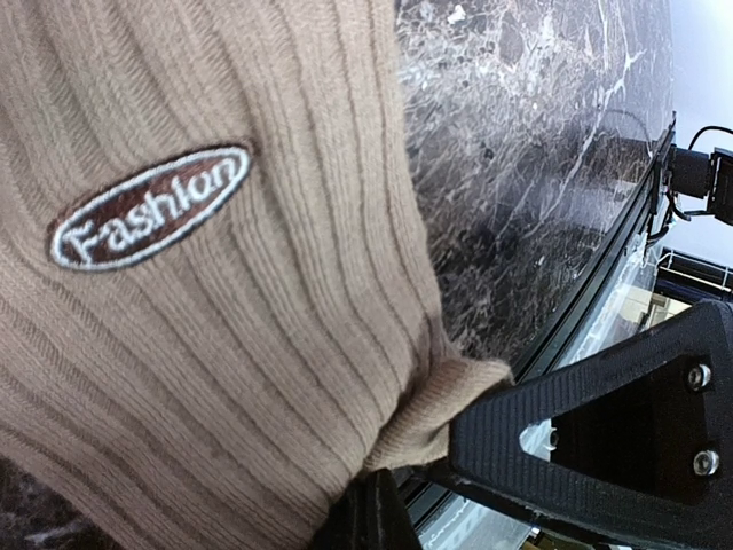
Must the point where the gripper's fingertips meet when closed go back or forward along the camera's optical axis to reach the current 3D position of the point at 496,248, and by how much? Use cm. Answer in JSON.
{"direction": "forward", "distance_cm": 2.7}

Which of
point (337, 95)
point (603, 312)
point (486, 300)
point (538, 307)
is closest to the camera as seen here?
point (337, 95)

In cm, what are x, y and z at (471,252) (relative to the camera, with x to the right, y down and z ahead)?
(3.3, -0.7, 11.0)

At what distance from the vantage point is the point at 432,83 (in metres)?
0.080

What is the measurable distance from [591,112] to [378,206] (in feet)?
0.494

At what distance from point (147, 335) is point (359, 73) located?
0.058m

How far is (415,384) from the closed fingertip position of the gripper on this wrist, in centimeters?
3.0

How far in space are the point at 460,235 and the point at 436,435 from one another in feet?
0.173

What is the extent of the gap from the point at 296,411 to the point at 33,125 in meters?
0.063

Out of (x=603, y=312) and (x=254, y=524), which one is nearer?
(x=254, y=524)

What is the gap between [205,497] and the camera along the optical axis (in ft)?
0.199

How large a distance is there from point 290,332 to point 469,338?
7.5 cm

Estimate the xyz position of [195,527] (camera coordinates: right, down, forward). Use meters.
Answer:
(-0.031, 0.048, 0.061)

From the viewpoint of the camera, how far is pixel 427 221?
92mm

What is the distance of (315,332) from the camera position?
72mm

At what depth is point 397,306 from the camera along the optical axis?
9.0cm

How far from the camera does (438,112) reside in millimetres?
84

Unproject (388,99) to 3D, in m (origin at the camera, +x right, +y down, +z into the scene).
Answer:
(0.007, -0.036, 0.074)

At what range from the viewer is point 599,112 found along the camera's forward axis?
0.168 metres

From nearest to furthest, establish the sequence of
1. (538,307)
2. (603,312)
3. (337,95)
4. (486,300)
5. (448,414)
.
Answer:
1. (337,95)
2. (448,414)
3. (486,300)
4. (538,307)
5. (603,312)

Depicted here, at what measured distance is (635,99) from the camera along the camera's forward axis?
0.228 meters

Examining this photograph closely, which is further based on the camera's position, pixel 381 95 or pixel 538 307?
pixel 538 307

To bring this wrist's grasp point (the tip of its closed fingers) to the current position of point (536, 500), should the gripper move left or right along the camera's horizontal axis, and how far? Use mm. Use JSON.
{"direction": "right", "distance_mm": 37}

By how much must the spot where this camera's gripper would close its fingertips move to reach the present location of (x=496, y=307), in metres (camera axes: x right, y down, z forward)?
(0.047, -0.043, 0.039)

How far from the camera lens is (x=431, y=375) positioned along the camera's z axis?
0.326 feet

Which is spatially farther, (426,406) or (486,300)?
(486,300)

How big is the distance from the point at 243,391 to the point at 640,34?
14.81 inches
